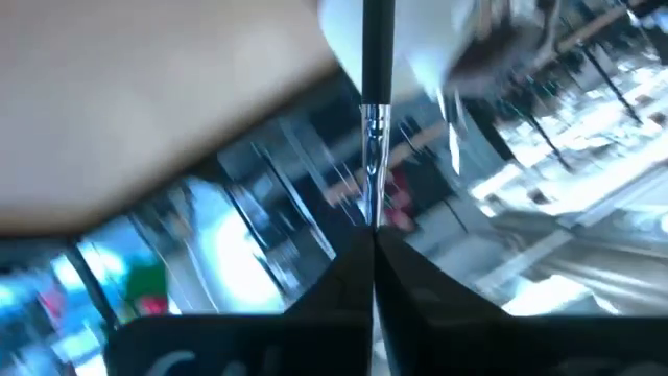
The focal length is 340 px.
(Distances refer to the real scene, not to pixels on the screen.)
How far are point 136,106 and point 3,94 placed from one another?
8.3cm

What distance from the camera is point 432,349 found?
0.179 ft

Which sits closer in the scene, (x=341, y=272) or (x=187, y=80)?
(x=341, y=272)

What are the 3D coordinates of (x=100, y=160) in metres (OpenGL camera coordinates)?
(-0.212, 0.027, -0.303)

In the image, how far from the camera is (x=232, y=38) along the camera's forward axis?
25.8 cm

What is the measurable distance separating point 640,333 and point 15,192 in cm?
37.6

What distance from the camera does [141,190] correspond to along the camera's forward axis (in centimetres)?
41.4

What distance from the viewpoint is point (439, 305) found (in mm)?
61

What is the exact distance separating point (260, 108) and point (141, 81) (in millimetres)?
169

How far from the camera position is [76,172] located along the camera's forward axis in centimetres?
29.8

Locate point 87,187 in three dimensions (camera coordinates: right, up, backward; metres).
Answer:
(-0.245, 0.003, -0.331)

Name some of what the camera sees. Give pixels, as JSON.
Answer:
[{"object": "thin dark-handled makeup brush", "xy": [376, 63]}, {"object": "silver ferrule", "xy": [373, 157]}]

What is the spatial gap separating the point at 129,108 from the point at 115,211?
0.223 m

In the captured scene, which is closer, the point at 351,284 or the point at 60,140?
the point at 351,284

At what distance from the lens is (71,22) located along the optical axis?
0.173 m

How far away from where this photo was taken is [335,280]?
6.9 centimetres

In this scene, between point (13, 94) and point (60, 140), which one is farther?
point (60, 140)

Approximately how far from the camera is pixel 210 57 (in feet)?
0.864
